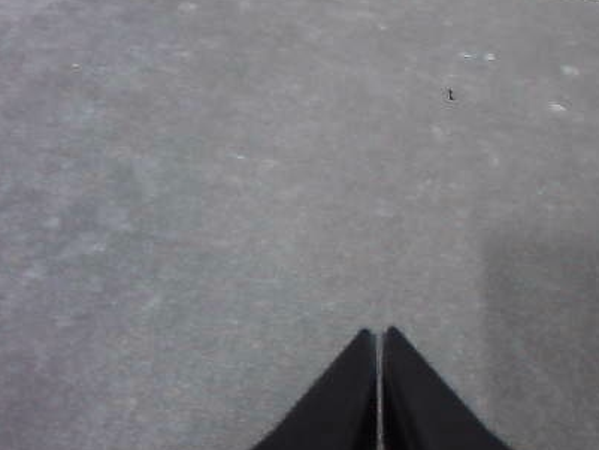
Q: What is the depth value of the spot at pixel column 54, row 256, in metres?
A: Around 0.315 m.
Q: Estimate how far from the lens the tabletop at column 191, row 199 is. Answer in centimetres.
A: I'd say 35.5 cm.
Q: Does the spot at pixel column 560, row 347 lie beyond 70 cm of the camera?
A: No.
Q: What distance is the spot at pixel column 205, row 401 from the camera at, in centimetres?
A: Roughly 26.1 cm.
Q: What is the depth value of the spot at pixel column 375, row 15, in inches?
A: Roughly 23.0 in.
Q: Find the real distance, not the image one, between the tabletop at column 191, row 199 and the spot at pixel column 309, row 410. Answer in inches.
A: Roughly 10.5 in.
